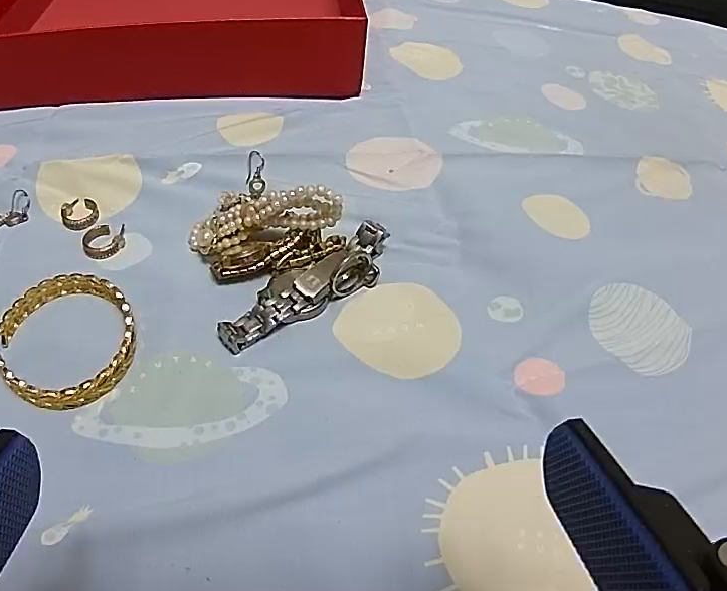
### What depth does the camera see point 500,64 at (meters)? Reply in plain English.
In this image, the depth of point 500,64 is roughly 0.383 meters.

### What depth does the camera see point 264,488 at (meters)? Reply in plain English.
In this image, the depth of point 264,488 is roughly 0.187 meters.

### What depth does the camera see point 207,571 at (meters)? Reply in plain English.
In this image, the depth of point 207,571 is roughly 0.167 meters.

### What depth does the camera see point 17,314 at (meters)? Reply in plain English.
In this image, the depth of point 17,314 is roughly 0.219 meters.

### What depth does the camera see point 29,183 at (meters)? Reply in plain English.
In this image, the depth of point 29,183 is roughly 0.270 meters.

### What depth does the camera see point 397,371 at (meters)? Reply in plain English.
In this image, the depth of point 397,371 is roughly 0.221 meters.

